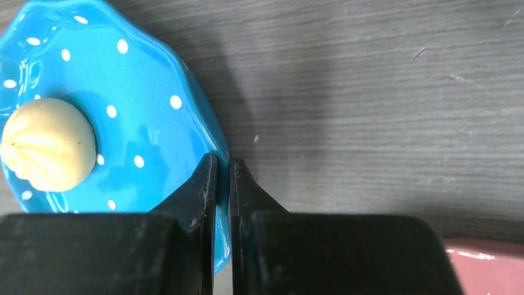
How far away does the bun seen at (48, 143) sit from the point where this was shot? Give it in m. The depth is 0.171 m.
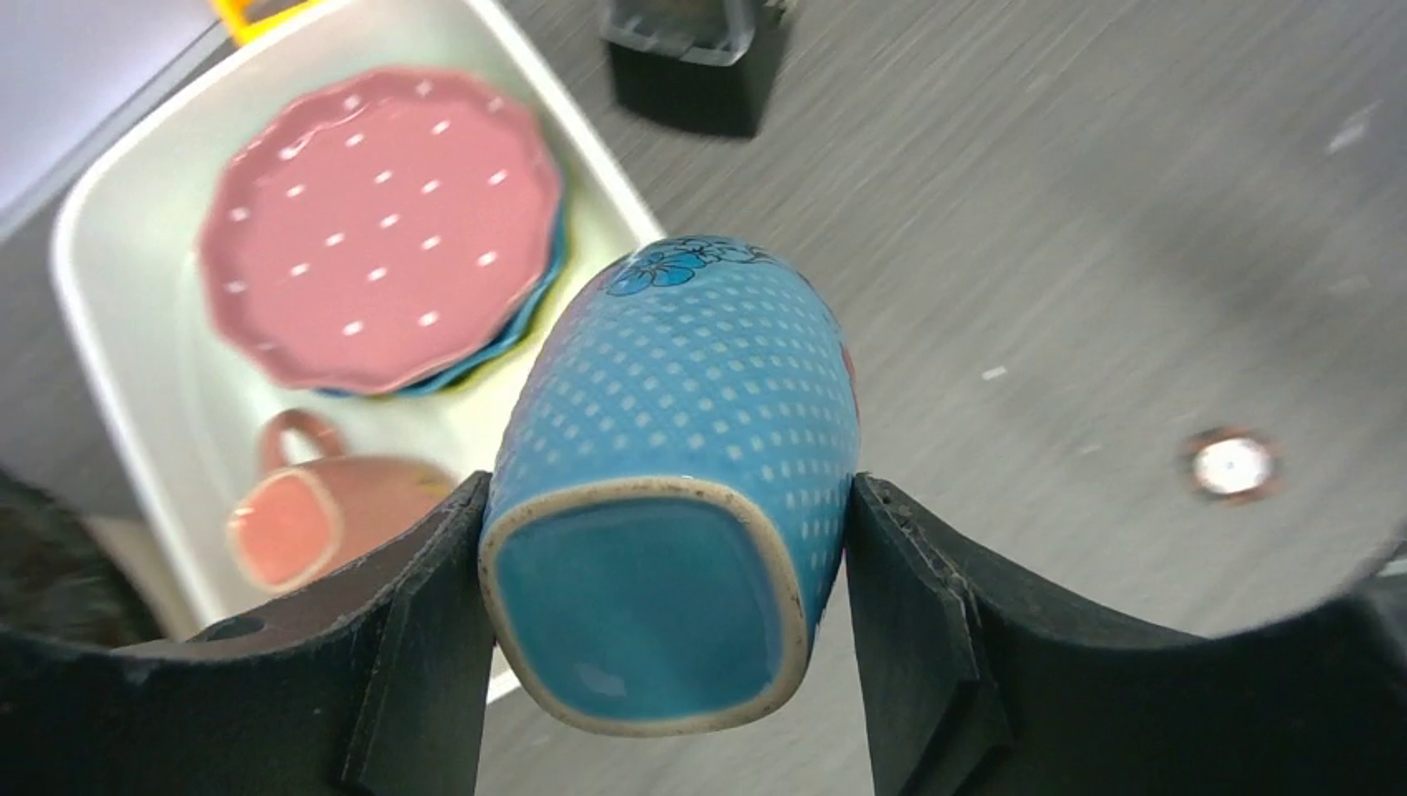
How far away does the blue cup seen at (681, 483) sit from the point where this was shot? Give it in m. The depth is 0.105 m.
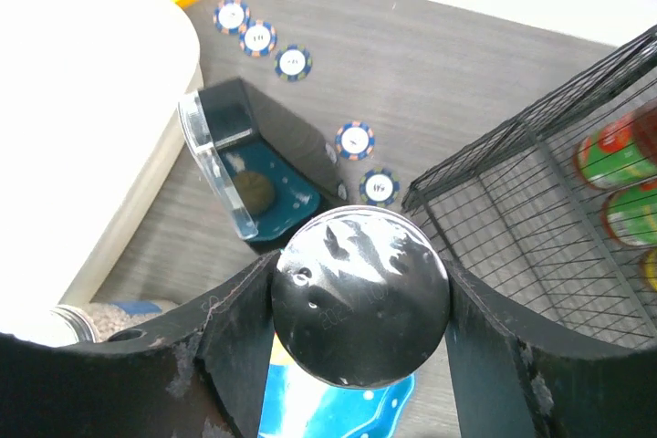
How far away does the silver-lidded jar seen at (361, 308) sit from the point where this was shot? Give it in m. The depth is 0.118 m.
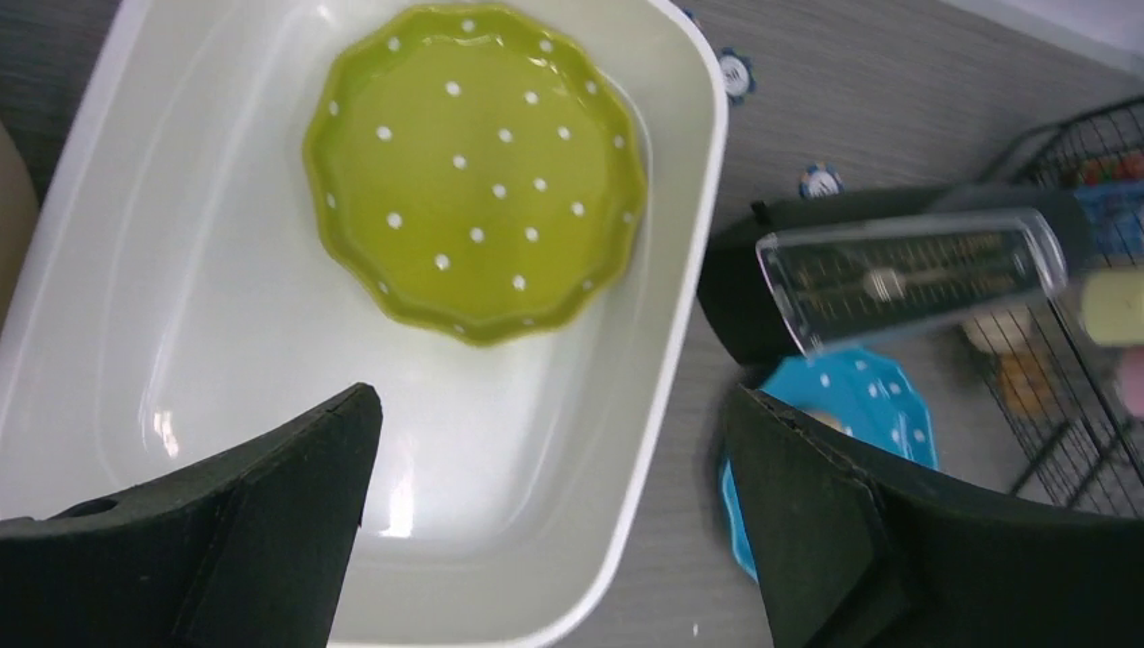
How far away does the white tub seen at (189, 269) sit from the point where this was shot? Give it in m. The depth is 0.301 m.
